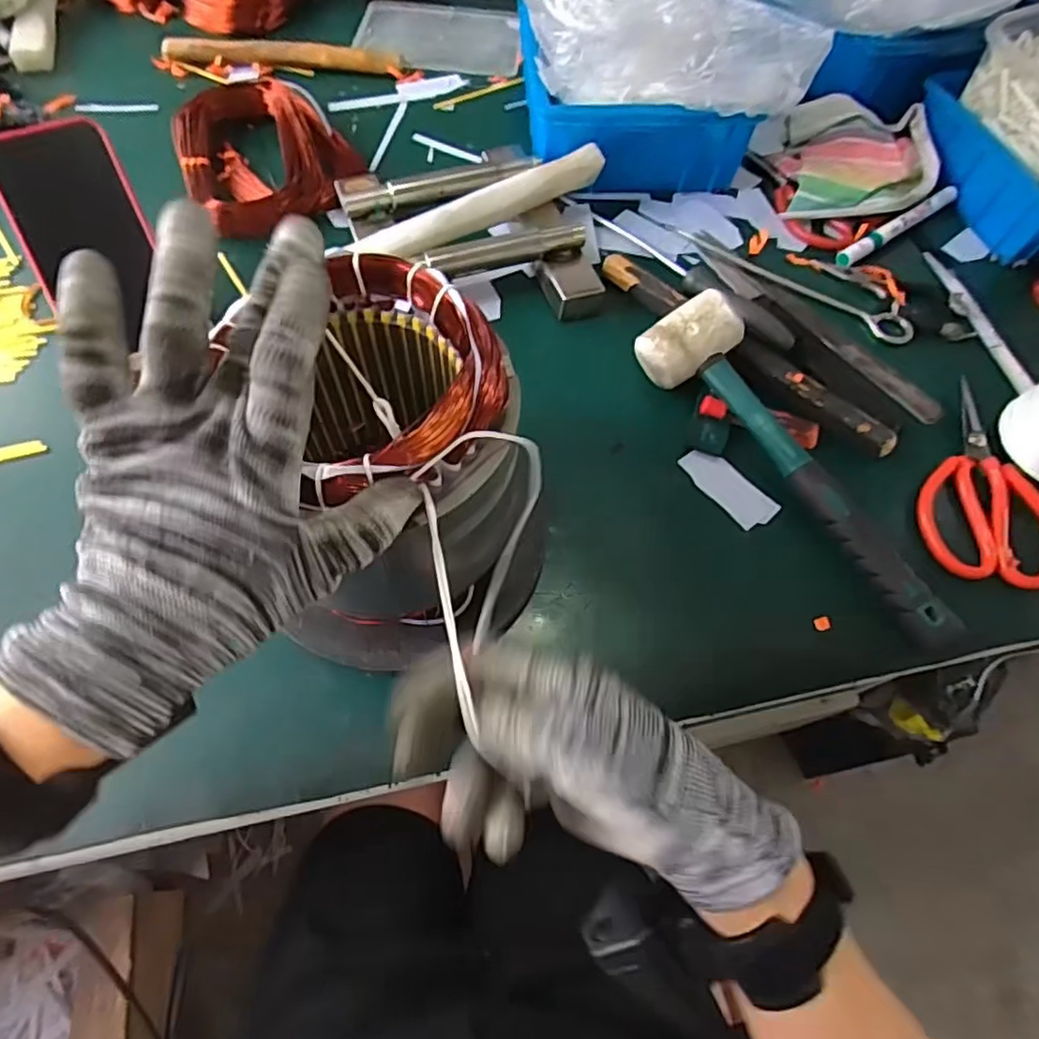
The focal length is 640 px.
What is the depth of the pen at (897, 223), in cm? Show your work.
Edges: (837, 264), (957, 189)
True span across the line of sight ≈ 12.5 cm
Apparent span = √((957 - 837)² + (264 - 189)²) = 142 px
Distance from the camera = focal length × true span / apparent span = 640 × 12.5 / 142 = 56.3 cm
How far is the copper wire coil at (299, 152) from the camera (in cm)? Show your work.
Edges: (209, 87), (312, 217)
True span across the line of sight ≈ 15.3 cm
Apparent span = √((312 - 209)² + (217 - 87)²) = 166 px
Distance from the camera = focal length × true span / apparent span = 640 × 15.3 / 166 = 59.0 cm
